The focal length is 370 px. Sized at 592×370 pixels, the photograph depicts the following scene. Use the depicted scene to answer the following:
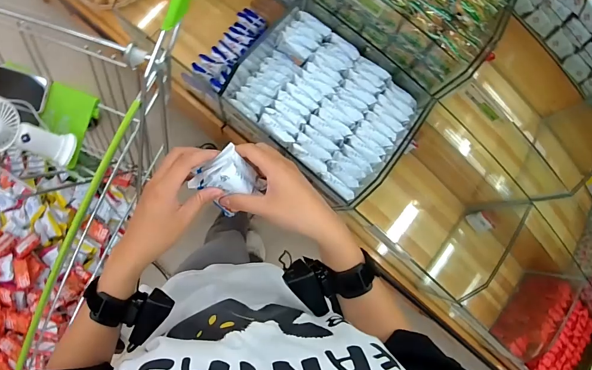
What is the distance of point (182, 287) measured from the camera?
0.496 meters

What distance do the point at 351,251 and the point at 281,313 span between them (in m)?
0.091

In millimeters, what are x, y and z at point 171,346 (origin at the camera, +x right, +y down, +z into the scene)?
(-89, 126, 251)

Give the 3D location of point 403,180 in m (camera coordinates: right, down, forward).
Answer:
(0.249, -0.007, 0.827)

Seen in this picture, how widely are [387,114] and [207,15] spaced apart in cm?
49.1

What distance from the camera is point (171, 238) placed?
0.357 m

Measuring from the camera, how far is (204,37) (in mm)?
764

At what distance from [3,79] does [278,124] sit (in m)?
0.575

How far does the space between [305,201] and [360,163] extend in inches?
11.21

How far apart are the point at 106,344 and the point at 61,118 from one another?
1.445 feet

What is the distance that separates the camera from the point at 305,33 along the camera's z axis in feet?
2.050

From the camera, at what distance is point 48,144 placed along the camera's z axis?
19.81 inches

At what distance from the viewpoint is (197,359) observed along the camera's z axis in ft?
0.772

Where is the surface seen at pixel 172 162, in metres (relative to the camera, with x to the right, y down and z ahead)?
(-0.125, -0.021, 0.356)

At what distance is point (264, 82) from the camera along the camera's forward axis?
66.1cm

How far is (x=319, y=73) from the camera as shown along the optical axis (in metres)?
0.625

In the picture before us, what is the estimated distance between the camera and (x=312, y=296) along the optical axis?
0.389 meters

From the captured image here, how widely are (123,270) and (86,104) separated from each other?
1.255 feet
